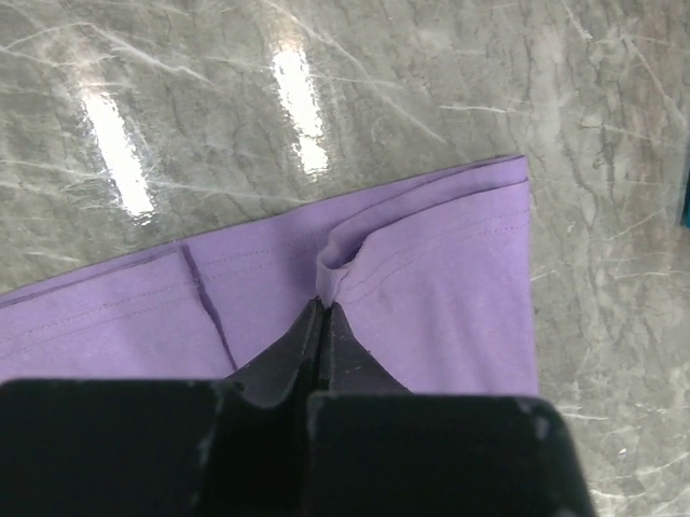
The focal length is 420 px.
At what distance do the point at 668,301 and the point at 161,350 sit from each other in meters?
0.27

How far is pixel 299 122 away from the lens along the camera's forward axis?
17.3 centimetres

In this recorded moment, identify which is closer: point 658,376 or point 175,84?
point 175,84

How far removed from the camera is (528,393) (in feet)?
0.76

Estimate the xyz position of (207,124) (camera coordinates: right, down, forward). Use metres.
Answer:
(-0.054, -0.054, 0.167)

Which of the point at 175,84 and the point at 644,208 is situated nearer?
the point at 175,84

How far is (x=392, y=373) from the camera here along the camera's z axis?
211 millimetres

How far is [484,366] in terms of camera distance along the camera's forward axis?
220 millimetres

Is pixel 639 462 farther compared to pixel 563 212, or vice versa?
pixel 639 462

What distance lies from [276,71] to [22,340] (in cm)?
15.4

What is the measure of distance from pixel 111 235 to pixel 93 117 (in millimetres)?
46

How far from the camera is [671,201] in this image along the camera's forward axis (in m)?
0.22

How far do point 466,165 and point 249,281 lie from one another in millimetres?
111

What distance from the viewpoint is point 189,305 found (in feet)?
0.60

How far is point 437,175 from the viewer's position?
19.0 cm

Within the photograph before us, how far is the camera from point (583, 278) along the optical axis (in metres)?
0.22

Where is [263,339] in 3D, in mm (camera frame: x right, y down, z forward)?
(-37, 36, 195)

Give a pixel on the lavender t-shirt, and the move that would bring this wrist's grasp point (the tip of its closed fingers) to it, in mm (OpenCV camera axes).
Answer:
[431, 280], offset (48, -9, 51)
